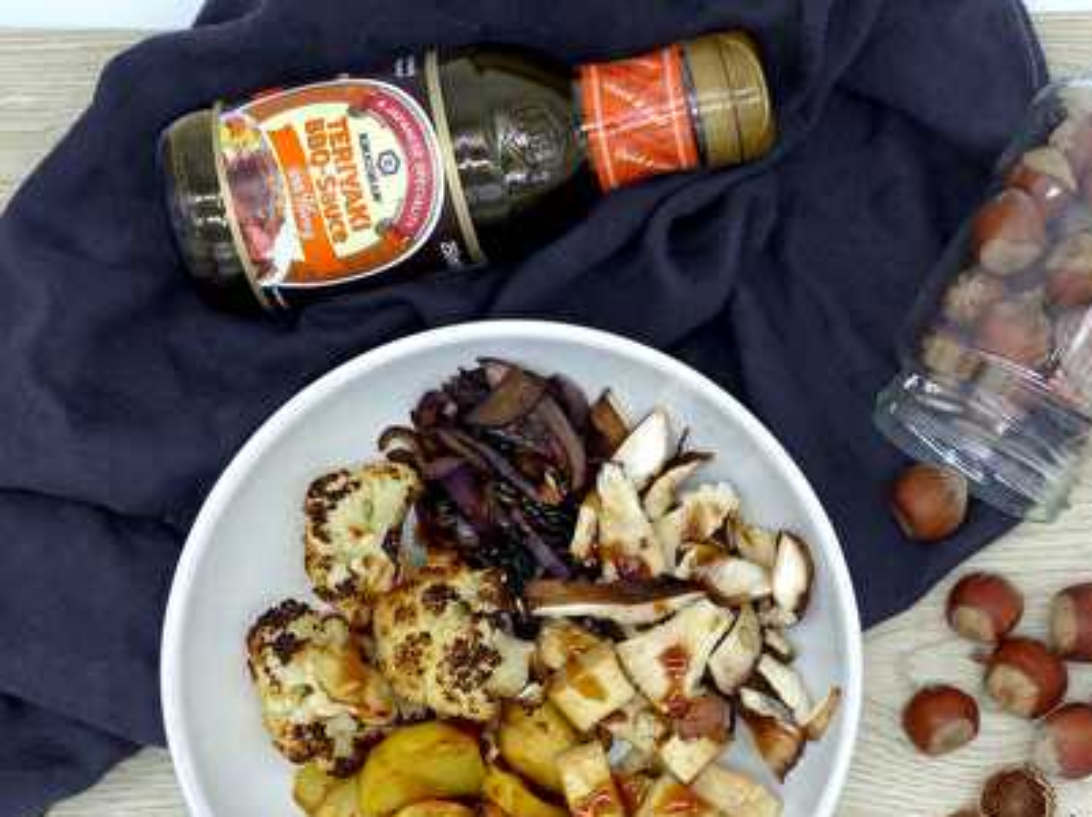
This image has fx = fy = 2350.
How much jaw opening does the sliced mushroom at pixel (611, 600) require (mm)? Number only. 11
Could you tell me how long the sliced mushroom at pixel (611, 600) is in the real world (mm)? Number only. 53
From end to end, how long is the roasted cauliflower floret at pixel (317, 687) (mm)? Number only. 53
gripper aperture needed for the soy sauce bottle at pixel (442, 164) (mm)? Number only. 65
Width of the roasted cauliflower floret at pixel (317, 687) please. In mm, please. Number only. 34
